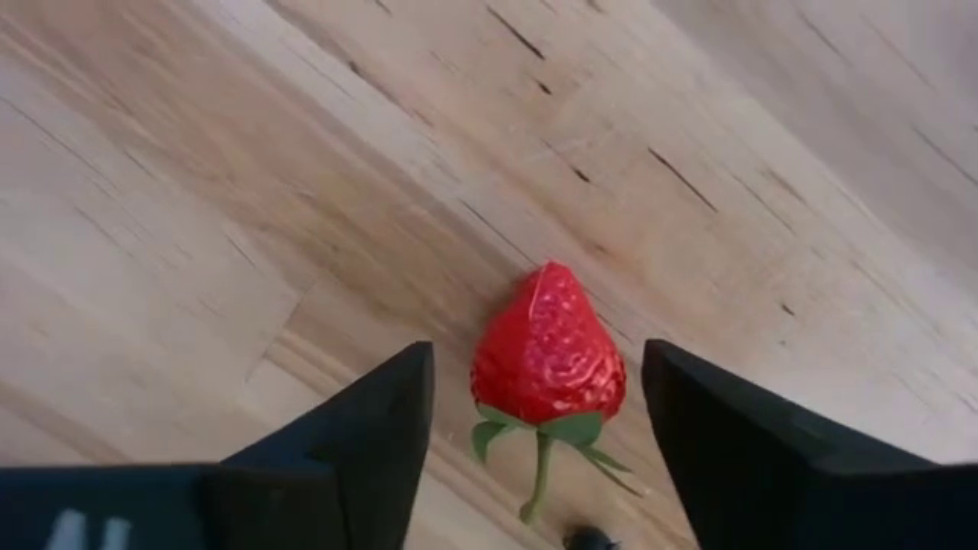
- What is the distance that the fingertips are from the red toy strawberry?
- 18 millimeters.
